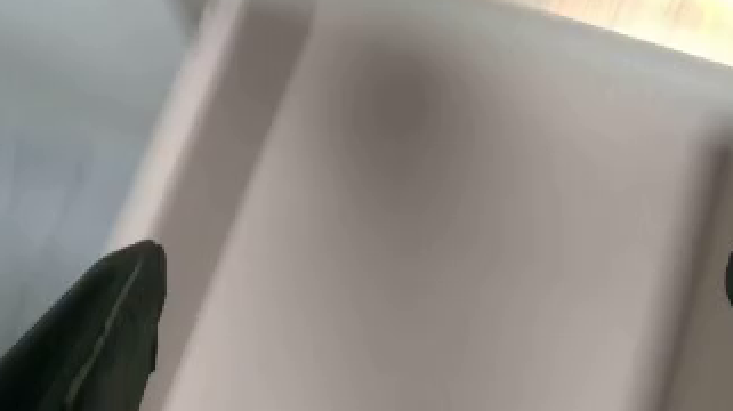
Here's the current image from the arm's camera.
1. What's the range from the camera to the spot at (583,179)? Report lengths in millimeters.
Close to 493 millimeters.
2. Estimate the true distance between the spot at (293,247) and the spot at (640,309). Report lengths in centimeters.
They're about 23.9 centimeters apart.
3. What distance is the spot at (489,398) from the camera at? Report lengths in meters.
Its depth is about 0.489 meters.
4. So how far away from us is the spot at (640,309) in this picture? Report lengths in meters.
The camera is 0.492 meters from the spot at (640,309).
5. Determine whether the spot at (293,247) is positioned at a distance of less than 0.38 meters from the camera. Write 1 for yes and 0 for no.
0
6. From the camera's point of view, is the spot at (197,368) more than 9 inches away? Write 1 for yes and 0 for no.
1
